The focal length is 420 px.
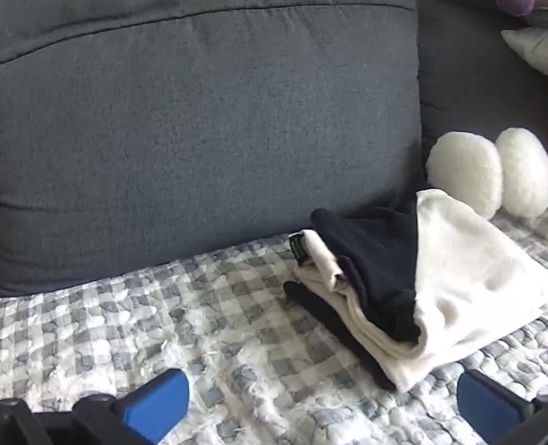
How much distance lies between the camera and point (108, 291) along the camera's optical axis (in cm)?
39.4

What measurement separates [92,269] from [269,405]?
24.4 centimetres

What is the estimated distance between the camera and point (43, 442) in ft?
0.22

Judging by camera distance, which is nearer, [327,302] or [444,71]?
[327,302]

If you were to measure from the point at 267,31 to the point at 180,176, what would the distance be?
18.9 cm

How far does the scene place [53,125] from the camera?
1.279 ft

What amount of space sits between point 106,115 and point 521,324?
43.7 cm

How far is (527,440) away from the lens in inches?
2.45

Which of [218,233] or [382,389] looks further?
[218,233]

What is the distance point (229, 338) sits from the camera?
0.33 meters

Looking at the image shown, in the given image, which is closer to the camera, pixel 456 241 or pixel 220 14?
pixel 456 241

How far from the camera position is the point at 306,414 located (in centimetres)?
24.8

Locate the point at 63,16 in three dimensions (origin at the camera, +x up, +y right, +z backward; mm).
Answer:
(252, -256, -410)

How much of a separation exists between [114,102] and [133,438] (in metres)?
0.39

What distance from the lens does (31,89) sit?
39.5cm

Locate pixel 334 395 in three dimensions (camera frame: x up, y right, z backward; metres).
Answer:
(-0.118, 0.040, -0.266)

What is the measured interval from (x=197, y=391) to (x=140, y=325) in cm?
9.7

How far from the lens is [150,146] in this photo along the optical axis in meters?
0.40

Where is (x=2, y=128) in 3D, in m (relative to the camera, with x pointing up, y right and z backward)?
(0.116, -0.311, -0.394)

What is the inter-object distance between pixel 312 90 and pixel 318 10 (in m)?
0.11

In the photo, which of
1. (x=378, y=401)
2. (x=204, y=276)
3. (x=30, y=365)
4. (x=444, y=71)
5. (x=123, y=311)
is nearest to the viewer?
(x=378, y=401)

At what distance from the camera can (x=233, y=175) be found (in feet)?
1.36

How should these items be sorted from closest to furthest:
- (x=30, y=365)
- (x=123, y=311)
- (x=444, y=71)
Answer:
(x=30, y=365)
(x=123, y=311)
(x=444, y=71)
